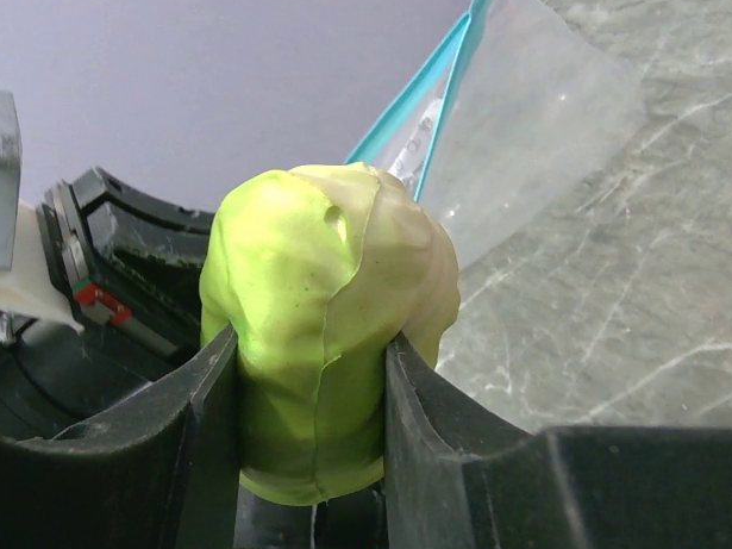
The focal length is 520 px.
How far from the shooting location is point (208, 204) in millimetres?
569

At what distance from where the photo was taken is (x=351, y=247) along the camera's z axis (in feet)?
0.394

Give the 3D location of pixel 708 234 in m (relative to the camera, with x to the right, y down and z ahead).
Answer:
(0.201, -0.024, 0.313)

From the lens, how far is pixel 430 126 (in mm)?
495

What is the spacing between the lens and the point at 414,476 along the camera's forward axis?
2.76 inches

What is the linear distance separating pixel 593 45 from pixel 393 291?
0.404 metres

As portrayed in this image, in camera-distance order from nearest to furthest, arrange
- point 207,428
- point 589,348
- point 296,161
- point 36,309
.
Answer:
1. point 207,428
2. point 36,309
3. point 589,348
4. point 296,161

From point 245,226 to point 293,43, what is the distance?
46.1 centimetres

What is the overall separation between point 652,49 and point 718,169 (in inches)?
4.75

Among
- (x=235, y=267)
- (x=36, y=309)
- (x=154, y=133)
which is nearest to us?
(x=235, y=267)

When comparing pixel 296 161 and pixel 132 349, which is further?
pixel 296 161

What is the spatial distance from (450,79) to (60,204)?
1.288 feet

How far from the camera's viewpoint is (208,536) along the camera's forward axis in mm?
84

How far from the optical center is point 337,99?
0.567m

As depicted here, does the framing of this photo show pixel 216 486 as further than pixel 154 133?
No

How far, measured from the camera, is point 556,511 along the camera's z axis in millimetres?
34

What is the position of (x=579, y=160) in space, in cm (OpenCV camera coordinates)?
(16.3, -8.8, 40.5)

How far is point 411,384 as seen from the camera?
98 millimetres

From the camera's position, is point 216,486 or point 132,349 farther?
point 132,349

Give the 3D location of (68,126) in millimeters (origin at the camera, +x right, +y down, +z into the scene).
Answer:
(-289, -143, 482)

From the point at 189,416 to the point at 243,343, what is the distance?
40 mm

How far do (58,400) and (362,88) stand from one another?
47.2cm

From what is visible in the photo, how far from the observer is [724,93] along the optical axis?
334 mm
